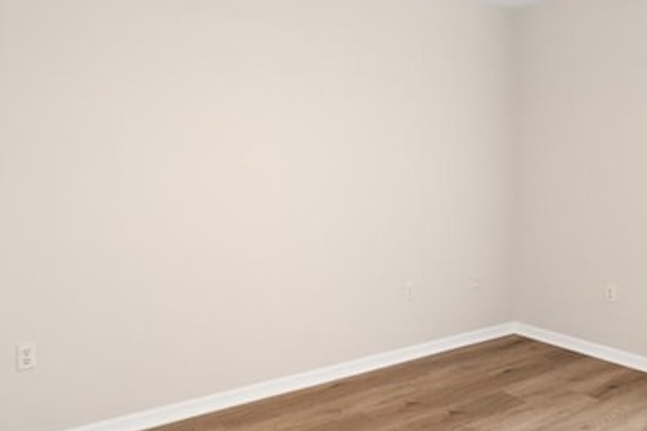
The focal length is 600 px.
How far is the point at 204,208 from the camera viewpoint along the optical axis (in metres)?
3.21

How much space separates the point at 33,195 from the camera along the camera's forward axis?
2792 mm

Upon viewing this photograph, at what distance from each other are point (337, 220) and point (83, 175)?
145 centimetres

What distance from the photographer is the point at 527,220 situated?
14.5ft

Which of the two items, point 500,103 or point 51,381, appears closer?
point 51,381

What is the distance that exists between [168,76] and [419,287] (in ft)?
6.94

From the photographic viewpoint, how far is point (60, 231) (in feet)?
9.39

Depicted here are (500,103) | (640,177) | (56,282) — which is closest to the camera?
(56,282)

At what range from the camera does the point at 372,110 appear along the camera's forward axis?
12.4ft

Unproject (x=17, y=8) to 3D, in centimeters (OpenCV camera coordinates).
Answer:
(-133, -92, 270)

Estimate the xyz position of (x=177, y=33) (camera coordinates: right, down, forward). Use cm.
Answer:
(-74, -94, 307)

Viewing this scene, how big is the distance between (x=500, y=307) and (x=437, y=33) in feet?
6.87

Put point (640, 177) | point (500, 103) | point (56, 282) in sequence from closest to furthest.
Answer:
point (56, 282)
point (640, 177)
point (500, 103)

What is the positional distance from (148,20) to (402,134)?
1.72 metres

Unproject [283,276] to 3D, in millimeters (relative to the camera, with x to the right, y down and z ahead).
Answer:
(-214, 342, 3492)

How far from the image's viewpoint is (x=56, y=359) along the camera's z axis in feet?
9.50

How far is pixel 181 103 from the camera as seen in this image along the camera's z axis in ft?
10.2

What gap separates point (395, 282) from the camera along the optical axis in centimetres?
394

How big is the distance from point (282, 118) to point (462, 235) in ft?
5.40

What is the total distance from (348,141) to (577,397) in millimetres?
1979

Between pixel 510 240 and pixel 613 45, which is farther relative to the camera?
pixel 510 240

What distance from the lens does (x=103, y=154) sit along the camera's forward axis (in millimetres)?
2930

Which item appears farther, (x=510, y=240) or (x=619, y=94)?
(x=510, y=240)
